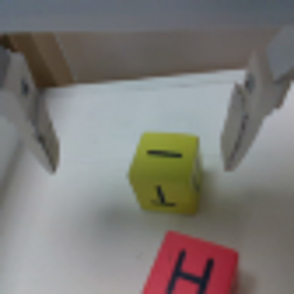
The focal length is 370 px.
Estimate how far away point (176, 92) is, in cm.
28.4
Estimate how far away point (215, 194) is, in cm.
22.0
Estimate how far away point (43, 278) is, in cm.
20.6
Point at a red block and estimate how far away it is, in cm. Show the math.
Pixel: (183, 264)
Edges: (155, 262), (236, 262)
Span in the image = 236 - 155 = 81 px
True span ≈ 3.4 cm
Depth = focal length × true span / span in the image = 370 × 3.4 / 81 = 15.5 cm
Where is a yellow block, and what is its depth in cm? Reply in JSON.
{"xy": [166, 169], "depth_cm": 19.2}
